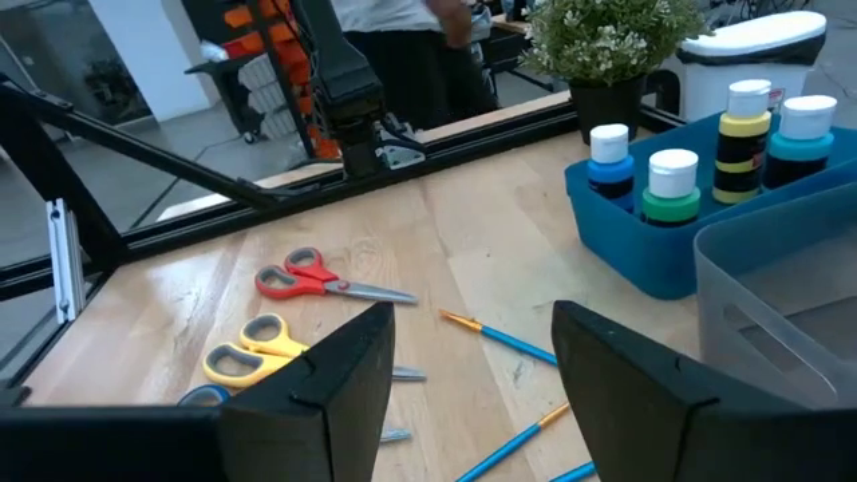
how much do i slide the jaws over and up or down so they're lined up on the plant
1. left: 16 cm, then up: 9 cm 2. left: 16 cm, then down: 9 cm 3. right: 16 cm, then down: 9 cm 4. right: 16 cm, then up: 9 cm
4

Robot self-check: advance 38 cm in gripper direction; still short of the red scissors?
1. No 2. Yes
1

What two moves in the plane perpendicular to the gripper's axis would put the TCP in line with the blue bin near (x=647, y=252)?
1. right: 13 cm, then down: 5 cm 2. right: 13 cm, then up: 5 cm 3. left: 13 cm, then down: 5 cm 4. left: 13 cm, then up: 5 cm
1

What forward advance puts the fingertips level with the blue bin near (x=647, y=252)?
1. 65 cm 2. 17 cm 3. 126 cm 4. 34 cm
2

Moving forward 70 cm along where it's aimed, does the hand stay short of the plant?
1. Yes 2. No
2

